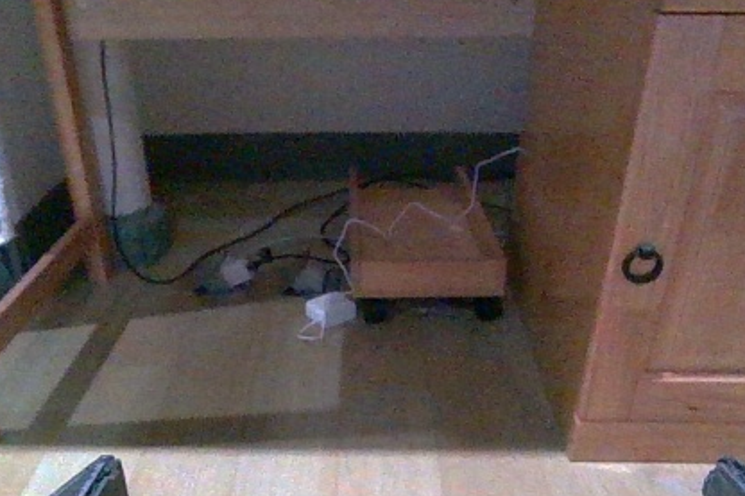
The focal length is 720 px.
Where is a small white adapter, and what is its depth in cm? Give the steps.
Position in the image: (333, 308)
Edge pixels: (309, 317), (353, 301)
Size in the image = sqrt((353 - 309)^2 + (317 - 301)^2) = 47 px
True size: about 7.9 cm
Distance from the camera = focal length * true size / size in the image = 720 * 7.9 / 47 = 121.0 cm
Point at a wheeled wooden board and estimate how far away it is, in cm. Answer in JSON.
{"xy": [452, 271], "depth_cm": 119.9}
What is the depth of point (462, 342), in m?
1.12
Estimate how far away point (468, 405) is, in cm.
99.4
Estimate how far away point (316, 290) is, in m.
1.27
